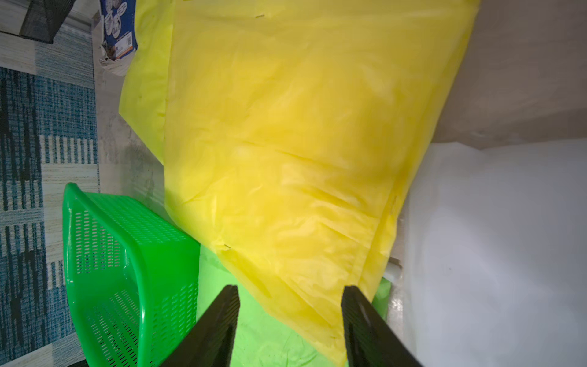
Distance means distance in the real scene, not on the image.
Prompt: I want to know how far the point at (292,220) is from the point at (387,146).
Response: 8.3 cm

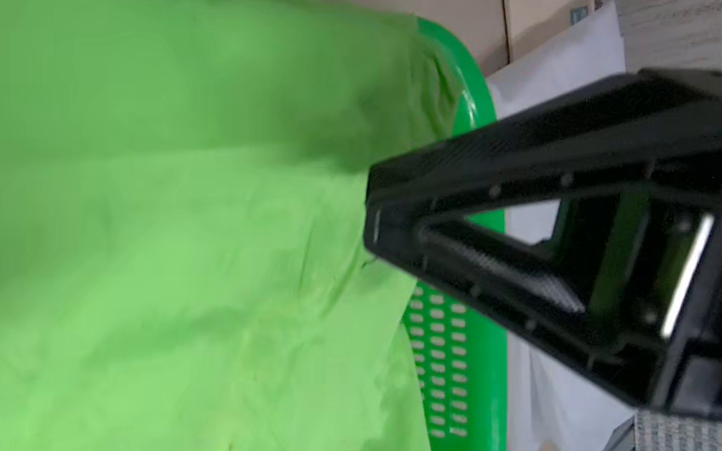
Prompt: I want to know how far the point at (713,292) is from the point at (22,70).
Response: 15.3 cm

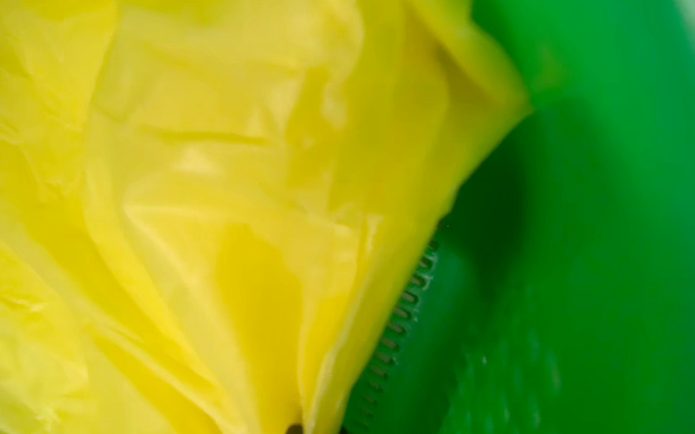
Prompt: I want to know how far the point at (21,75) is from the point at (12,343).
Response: 10.0 cm

